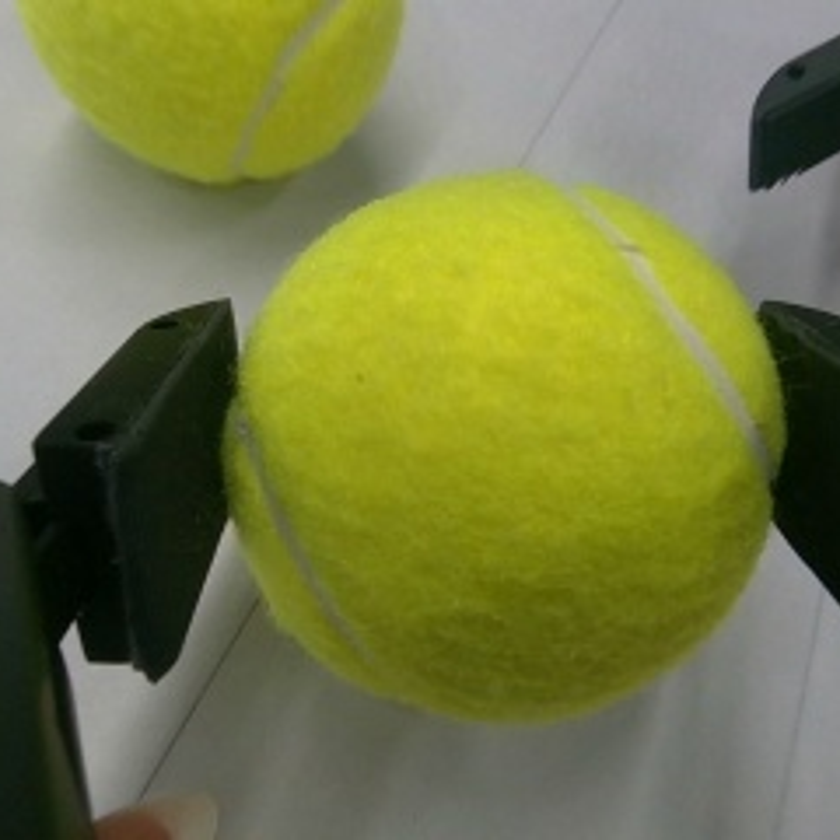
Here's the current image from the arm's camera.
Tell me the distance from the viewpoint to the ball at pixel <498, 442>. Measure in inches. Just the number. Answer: 2.9
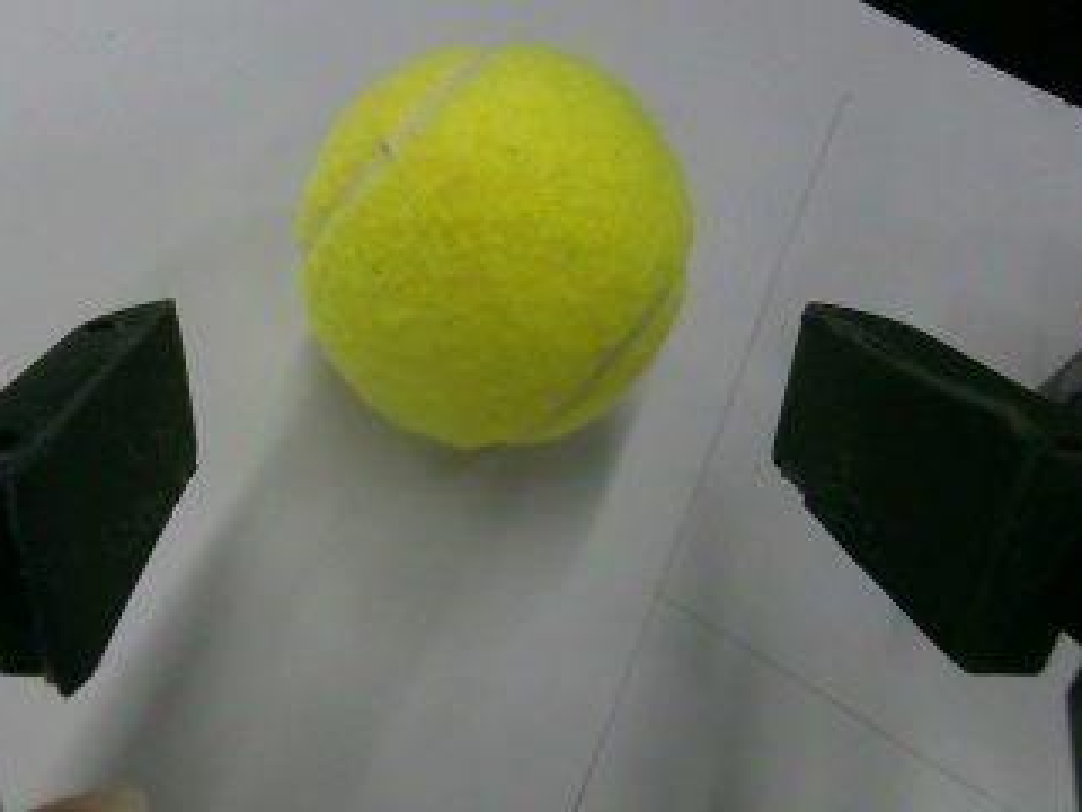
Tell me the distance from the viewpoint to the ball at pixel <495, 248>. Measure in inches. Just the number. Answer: 3.9
